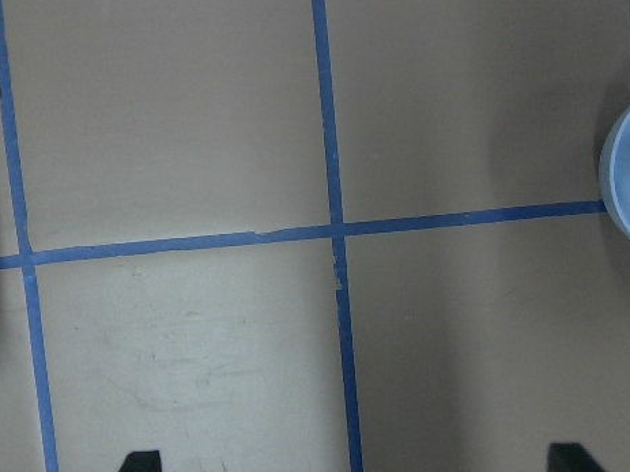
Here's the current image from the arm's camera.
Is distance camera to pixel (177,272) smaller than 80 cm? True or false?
True.
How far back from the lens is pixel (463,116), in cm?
Roughly 48.3 cm.
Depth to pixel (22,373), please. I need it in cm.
Roughly 48.4 cm.
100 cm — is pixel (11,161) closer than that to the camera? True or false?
True.
